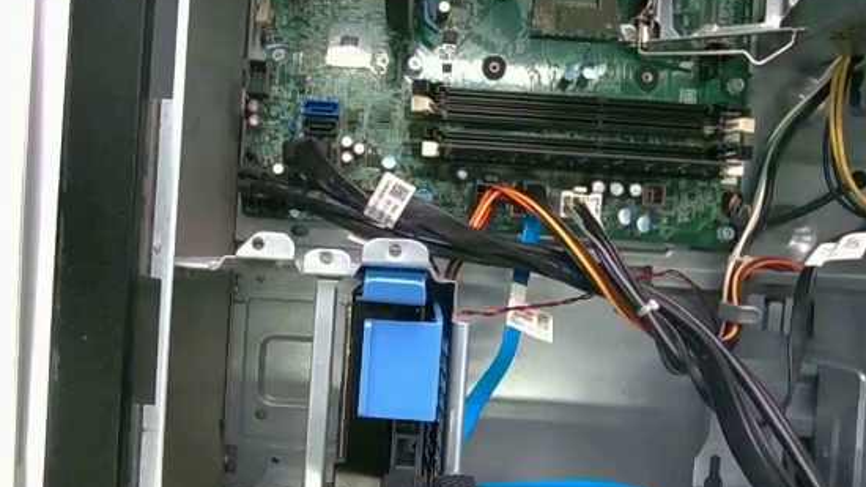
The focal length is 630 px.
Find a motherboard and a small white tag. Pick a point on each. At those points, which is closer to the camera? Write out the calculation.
Motherboard: at (454, 27), depth ≈ 30.5 cm
Small white tag: at (386, 204), depth ≈ 23.6 cm
Compare the depths: 23.6 < 30.5
Closer to the camera: small white tag
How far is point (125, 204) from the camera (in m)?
0.149
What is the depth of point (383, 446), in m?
0.171
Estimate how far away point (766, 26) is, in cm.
27.9
